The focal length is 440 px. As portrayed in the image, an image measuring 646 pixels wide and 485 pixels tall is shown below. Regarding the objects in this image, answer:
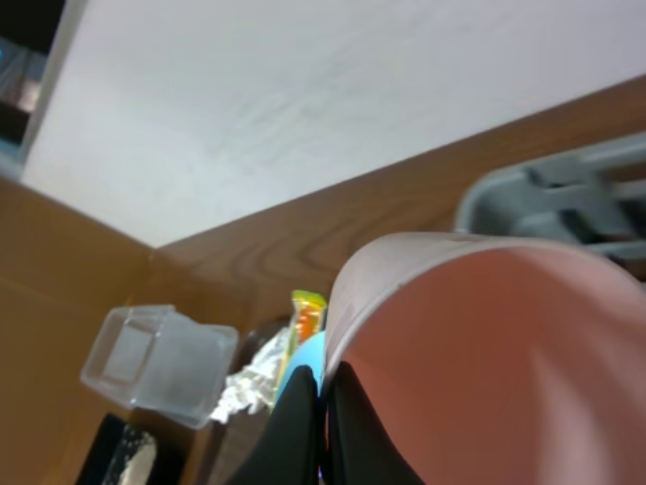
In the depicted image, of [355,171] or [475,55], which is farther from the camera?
[355,171]

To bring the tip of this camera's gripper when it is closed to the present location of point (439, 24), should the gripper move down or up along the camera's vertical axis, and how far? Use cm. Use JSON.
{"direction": "up", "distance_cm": 20.6}

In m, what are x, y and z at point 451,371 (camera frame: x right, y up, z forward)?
(0.042, -0.042, 0.144)

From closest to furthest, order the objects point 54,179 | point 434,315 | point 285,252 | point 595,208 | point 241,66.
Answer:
point 434,315, point 595,208, point 241,66, point 285,252, point 54,179

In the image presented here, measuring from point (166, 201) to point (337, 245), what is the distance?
0.457 metres

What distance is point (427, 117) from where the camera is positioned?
44.1cm

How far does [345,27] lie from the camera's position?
373mm

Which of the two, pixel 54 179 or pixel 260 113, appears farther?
pixel 54 179

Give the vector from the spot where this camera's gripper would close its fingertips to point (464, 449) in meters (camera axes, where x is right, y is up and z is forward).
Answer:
(0.046, -0.029, 0.039)

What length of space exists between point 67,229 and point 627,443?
3.869 feet

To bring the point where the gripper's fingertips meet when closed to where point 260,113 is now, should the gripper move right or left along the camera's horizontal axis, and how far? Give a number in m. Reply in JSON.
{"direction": "left", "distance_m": 0.072}

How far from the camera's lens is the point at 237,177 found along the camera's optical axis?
672 mm

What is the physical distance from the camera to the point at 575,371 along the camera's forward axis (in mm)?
123

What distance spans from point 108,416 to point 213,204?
16.20 inches

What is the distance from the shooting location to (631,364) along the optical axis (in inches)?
4.34

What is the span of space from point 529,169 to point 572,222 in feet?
0.174

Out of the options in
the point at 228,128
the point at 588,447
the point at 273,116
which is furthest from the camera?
the point at 228,128

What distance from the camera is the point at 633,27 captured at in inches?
12.00

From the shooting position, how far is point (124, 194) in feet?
2.892

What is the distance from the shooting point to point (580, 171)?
0.233 metres

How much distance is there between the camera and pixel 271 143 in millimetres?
565

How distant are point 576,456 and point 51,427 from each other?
1.153 m

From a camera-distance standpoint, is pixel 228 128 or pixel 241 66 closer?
pixel 241 66

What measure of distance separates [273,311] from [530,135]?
0.362 meters

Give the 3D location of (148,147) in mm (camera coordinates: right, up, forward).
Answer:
(-271, 148, 671)

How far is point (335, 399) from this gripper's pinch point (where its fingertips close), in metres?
0.021

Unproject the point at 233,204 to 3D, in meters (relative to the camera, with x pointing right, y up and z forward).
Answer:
(-0.157, 0.067, 0.765)
